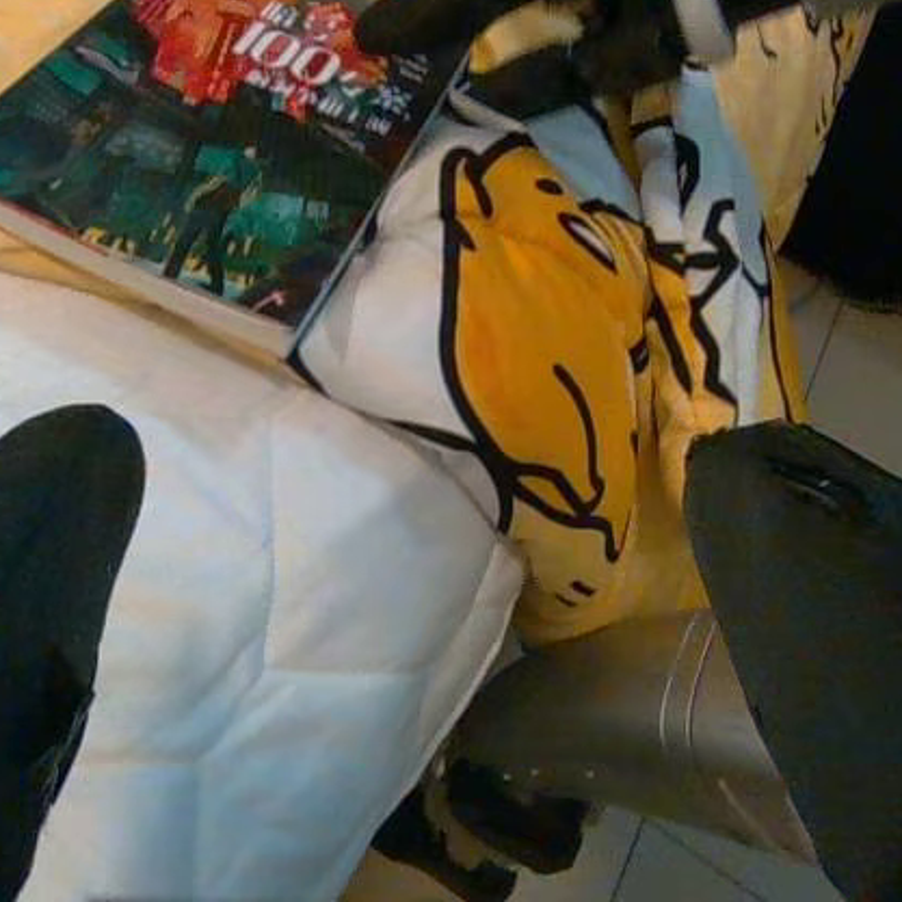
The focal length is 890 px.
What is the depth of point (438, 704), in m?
0.319
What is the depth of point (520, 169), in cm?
33.3
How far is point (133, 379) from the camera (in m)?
0.284
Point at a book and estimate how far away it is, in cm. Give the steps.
Location: (202, 122)
Opposite edges: (71, 35), (366, 212)
Apparent size = √((366 - 71)² + (212 - 35)²) = 344 px
Actual size ≈ 12.7 cm
Distance from the camera = focal length · actual size / apparent size = 890 · 12.7 / 344 = 32.9 cm
